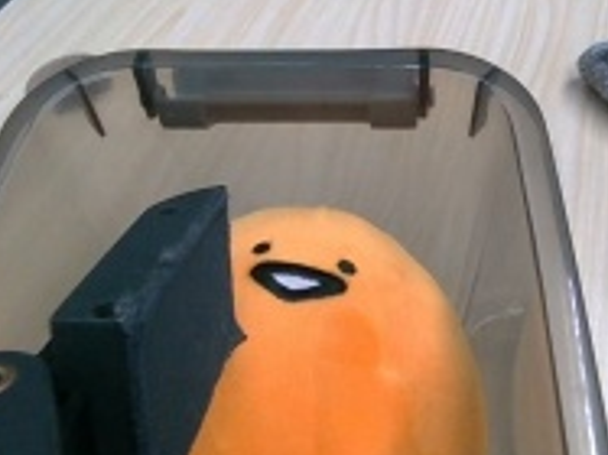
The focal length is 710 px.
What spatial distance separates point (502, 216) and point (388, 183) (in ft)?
0.200

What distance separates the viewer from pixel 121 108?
0.245 meters

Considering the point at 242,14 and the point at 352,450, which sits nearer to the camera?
the point at 352,450

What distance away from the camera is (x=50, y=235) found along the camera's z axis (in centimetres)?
23.5

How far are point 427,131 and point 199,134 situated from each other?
0.081m

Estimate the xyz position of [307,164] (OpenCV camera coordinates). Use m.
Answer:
(0.002, -0.024, 0.264)

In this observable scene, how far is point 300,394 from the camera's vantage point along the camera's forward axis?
0.183 meters

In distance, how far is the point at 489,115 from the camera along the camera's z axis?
0.219 meters

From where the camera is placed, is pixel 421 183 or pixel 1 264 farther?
pixel 421 183

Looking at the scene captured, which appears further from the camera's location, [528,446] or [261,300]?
[261,300]

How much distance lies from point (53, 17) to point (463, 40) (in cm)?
26.4

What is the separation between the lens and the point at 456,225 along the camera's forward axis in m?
0.253

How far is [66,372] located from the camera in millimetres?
71

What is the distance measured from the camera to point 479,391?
21.8cm

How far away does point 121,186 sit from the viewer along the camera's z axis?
26.3cm

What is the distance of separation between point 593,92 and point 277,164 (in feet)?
0.704

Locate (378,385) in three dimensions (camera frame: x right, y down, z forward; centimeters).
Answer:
(2.1, 4.2, 19.1)

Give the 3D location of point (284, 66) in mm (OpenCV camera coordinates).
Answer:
(-6, -53, 233)

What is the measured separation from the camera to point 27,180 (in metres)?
0.222

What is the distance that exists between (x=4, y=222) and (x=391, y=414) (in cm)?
12.2

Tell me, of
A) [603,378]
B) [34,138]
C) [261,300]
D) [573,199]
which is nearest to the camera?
[261,300]

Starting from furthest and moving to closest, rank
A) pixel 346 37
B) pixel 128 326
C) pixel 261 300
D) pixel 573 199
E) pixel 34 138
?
pixel 346 37 → pixel 573 199 → pixel 34 138 → pixel 261 300 → pixel 128 326

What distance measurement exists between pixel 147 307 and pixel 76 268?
0.616ft
